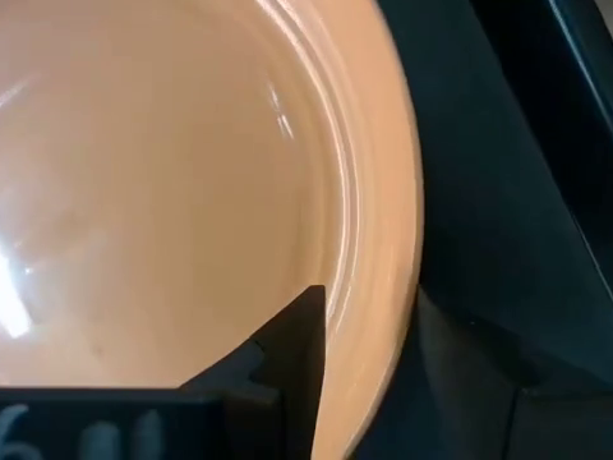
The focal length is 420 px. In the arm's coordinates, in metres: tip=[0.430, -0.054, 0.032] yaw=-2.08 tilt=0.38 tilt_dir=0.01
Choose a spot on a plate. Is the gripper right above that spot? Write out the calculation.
Plate: at (175, 166)
Spot straight below the gripper: (381, 298)
Error right in the image ~ -0.077 m
Error up in the image ~ 0.043 m
Image right, in the arm's axes = (cos(yaw), sin(yaw)) = (cos(-2.08), sin(-2.08)) = (-0.487, -0.873)
Image up, in the arm's axes = (-sin(yaw), cos(yaw)) = (0.873, -0.487)
Move = error right * image right + error up * image up = -0.077 * (-0.487, -0.873) + 0.043 * (0.873, -0.487) = (0.075, 0.046) m
New position = tip + move = (0.430, -0.054) + (0.075, 0.046) = (0.505, -0.008) m
Distance to move = sqrt(0.075**2 + 0.046**2) = 0.088 m
Lined up (within 0.02 m)? 0.088 >= 0.02, so no
